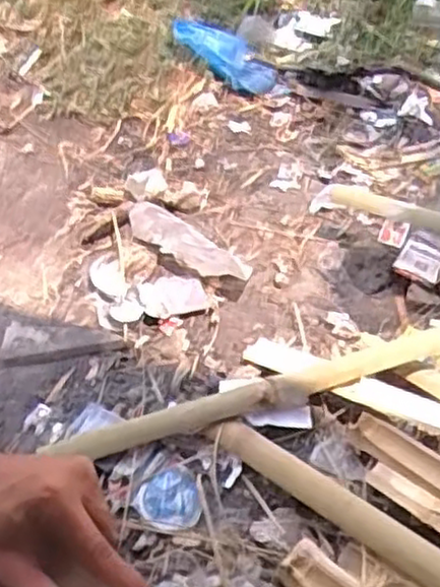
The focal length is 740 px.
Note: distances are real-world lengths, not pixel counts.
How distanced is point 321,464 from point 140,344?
27.7 cm

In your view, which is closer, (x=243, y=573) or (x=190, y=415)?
(x=243, y=573)

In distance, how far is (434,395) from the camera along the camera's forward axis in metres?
0.850

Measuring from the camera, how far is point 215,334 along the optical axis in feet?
3.133

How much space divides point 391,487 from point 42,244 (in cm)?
58.4

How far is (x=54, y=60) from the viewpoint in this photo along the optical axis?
1368 mm

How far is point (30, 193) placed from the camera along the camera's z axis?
3.670 ft

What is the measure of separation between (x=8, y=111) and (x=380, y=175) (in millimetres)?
631

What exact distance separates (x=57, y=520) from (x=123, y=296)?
52.9 centimetres

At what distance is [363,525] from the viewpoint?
2.443 feet

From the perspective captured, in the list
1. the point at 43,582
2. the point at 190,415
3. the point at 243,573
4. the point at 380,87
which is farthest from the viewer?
the point at 380,87

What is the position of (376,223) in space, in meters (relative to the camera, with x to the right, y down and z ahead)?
(0.230, -0.102, 1.077)

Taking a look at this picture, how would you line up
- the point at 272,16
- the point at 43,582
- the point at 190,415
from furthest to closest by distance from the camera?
the point at 272,16
the point at 190,415
the point at 43,582

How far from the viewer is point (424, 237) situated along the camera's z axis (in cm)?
104.1

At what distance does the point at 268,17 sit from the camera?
1476 mm

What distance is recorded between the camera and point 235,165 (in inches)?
46.84

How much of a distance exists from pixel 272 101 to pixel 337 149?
0.172 m

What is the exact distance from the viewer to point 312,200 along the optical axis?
3.735ft

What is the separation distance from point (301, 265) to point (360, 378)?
244 millimetres

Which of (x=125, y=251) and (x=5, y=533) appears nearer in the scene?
(x=5, y=533)

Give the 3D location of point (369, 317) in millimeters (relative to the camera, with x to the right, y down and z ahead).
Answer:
(202, 32, 991)

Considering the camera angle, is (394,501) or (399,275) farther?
(399,275)

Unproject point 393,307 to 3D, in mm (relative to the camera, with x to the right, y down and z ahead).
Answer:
(235, 18, 991)
